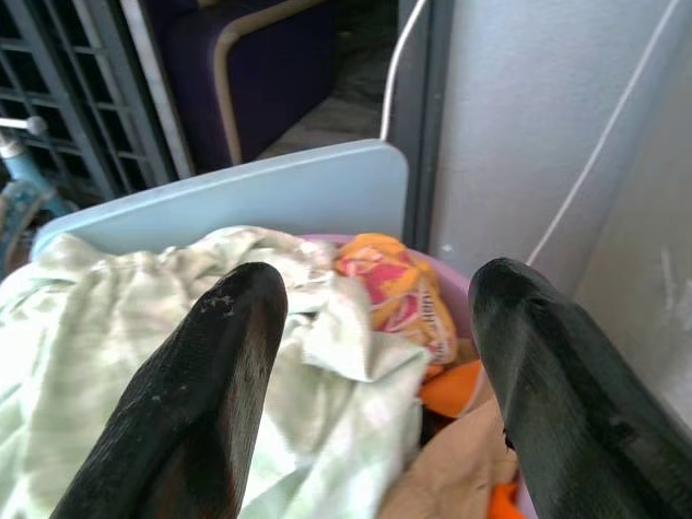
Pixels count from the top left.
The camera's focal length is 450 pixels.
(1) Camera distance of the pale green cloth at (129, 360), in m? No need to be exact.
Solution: 0.30 m
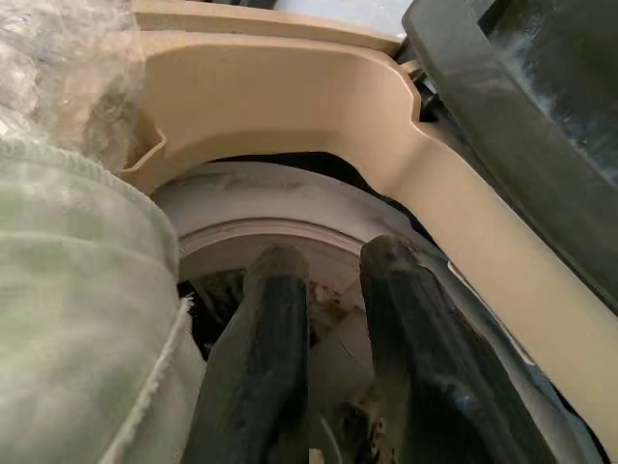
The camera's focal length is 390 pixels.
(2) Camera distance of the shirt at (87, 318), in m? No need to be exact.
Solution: 0.08 m
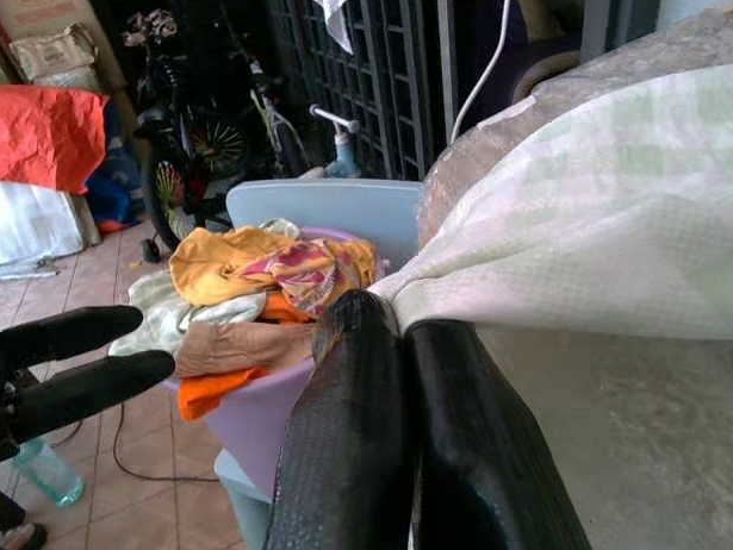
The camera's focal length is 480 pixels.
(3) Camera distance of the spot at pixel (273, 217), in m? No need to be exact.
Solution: 0.81 m
